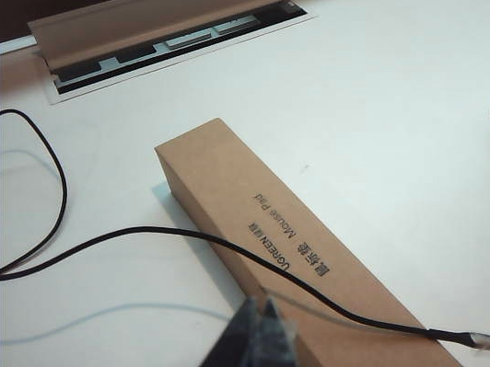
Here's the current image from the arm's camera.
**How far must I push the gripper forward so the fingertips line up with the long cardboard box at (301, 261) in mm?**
152

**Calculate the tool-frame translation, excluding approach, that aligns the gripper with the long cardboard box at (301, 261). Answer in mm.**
right: 9 and down: 132

